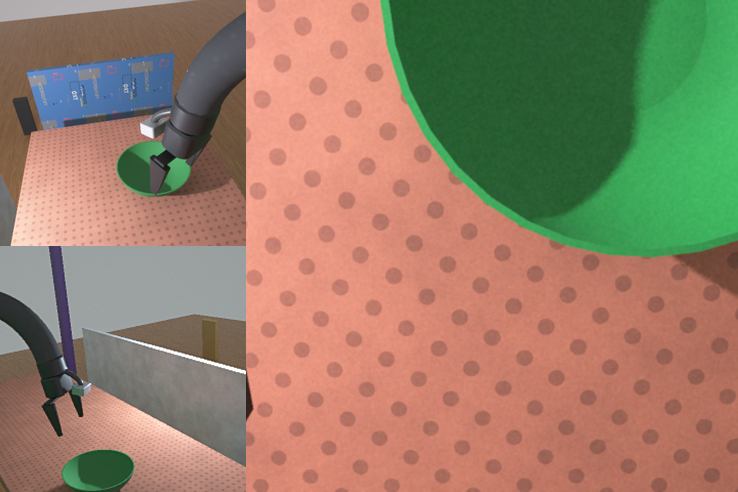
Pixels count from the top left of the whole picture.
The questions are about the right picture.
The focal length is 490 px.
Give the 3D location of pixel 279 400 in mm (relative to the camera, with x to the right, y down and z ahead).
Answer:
(-106, 77, 238)

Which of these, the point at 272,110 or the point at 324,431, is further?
the point at 324,431

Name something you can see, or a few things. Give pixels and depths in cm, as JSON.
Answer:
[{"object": "bowl", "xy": [605, 114], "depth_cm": 22.0}]

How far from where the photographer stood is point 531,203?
0.191 metres

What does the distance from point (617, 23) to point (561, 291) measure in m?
0.122

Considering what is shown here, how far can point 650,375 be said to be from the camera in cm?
24.3

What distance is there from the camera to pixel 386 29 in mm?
166

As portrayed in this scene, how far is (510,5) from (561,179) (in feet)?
0.258

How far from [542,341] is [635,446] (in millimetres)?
72

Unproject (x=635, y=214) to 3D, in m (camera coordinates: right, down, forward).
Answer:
(0.058, -0.013, 0.201)

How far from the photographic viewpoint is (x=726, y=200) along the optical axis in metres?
0.197

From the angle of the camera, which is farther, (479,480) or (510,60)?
(479,480)

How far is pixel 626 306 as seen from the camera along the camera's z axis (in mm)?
238

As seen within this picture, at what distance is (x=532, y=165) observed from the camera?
0.206 m

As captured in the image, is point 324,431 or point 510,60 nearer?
point 510,60

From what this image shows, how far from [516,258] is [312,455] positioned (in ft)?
0.473

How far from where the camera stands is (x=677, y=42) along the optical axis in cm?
21.7

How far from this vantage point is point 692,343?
242mm
